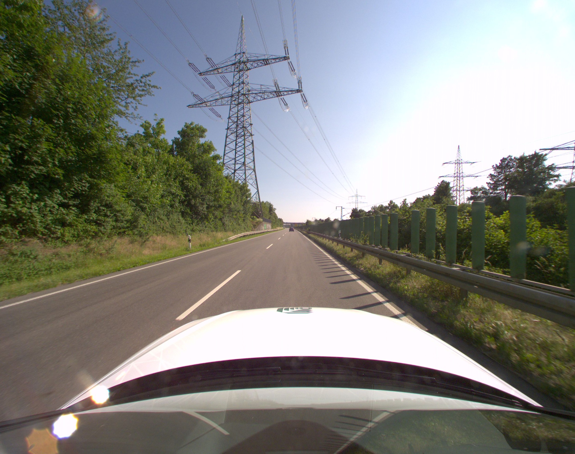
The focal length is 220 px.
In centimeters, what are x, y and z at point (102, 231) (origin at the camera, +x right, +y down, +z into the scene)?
(-981, 27, 1117)

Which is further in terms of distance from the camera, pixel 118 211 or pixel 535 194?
pixel 535 194

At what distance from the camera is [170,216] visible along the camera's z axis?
18.2 m

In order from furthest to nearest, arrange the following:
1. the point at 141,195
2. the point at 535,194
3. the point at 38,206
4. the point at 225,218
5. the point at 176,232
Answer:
the point at 535,194 > the point at 225,218 > the point at 176,232 > the point at 141,195 > the point at 38,206

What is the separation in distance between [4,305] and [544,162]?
5837cm

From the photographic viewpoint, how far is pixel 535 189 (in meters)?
36.9

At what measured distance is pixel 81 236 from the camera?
10.3 meters

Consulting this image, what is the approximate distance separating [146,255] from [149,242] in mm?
2765

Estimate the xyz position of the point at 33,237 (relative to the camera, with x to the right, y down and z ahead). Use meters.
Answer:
(-10.59, 0.46, 8.85)

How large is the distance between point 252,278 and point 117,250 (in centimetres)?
877

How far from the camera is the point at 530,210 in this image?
2982 cm

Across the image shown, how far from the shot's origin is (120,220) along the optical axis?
41.2ft

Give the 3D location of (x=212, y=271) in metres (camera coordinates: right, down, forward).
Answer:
(-2.83, 1.62, 7.75)

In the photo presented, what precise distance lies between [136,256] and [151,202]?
5129 millimetres

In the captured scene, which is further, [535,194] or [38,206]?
[535,194]

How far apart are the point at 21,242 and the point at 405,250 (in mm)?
13642

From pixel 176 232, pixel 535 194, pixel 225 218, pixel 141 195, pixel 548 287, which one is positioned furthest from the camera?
pixel 535 194

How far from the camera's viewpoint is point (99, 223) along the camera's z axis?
12595 millimetres

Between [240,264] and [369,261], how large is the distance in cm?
526

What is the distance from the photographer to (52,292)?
5242 mm

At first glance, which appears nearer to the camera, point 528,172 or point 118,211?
point 118,211

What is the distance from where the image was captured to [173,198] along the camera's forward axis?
65.7 ft

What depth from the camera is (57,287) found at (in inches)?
218
